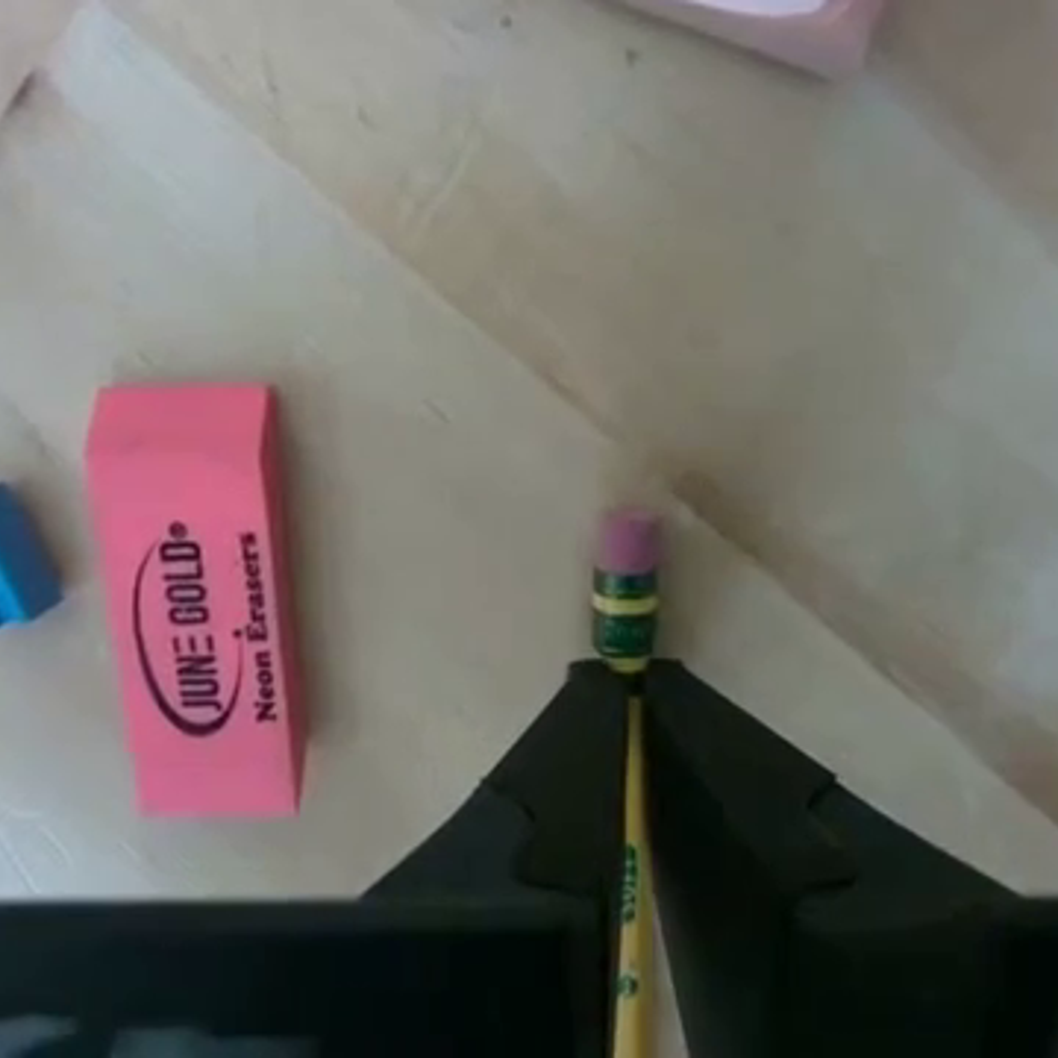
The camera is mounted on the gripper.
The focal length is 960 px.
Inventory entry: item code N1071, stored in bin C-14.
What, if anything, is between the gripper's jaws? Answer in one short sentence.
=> A yellow pencil is between the gripper's jaws.
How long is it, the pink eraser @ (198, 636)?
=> 2 in
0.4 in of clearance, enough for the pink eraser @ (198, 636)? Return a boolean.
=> false
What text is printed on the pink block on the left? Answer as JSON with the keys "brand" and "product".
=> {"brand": "JUNE GOLD", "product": "Neon Erasers"}
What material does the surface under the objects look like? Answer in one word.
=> Wood
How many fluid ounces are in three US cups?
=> 24 fluid ounces
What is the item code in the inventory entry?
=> N1071
